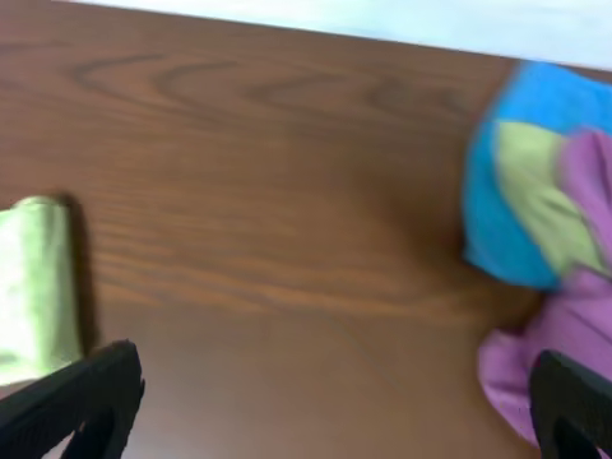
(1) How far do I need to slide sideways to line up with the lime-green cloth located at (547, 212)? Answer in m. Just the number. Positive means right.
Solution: 0.223
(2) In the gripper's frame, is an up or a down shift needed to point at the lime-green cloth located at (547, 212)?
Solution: down
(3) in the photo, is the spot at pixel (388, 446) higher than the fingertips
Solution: no
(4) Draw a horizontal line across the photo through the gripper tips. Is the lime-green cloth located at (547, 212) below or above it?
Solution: above
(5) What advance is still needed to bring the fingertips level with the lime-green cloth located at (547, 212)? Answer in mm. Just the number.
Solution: 329
